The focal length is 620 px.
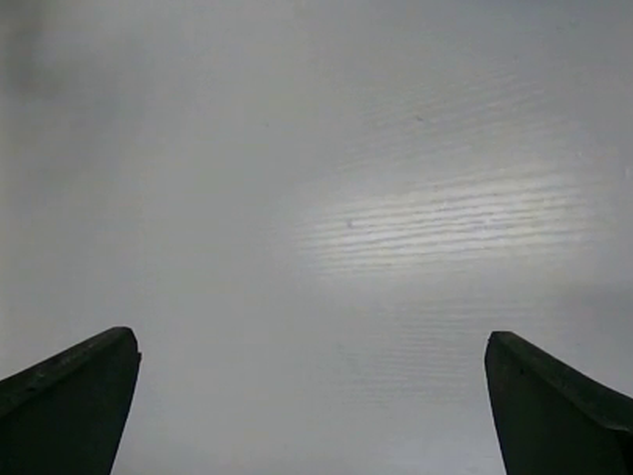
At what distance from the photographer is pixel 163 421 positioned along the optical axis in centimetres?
45.8

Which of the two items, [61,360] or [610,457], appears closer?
[610,457]

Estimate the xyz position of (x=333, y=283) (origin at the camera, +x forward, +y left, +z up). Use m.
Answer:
(0.365, -0.010, -0.028)

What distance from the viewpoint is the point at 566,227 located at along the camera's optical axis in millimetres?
288

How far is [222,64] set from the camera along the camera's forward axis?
411 millimetres

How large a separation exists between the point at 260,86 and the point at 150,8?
122mm

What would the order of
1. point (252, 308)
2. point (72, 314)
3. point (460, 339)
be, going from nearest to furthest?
point (460, 339)
point (252, 308)
point (72, 314)

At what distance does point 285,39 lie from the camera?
38.1cm

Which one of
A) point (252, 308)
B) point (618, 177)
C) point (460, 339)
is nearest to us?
point (618, 177)

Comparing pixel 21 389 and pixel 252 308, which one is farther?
pixel 252 308

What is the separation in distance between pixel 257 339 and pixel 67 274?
21.1 centimetres

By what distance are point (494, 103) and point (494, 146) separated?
0.069 feet

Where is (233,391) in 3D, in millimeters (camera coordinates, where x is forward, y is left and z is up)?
(415, 56, -105)

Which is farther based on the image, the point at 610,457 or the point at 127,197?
the point at 127,197

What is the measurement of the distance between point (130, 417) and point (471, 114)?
1.140 ft

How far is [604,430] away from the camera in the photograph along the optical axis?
0.083 m

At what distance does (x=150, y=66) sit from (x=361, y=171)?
19.6cm

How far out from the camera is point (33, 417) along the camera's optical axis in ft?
0.327

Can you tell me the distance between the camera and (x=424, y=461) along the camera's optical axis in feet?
1.096

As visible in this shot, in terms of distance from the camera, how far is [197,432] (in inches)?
17.18

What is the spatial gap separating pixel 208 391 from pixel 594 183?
28.5 cm

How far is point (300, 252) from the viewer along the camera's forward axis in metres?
0.379

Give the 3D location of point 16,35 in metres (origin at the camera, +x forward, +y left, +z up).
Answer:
(0.552, 0.265, 0.178)
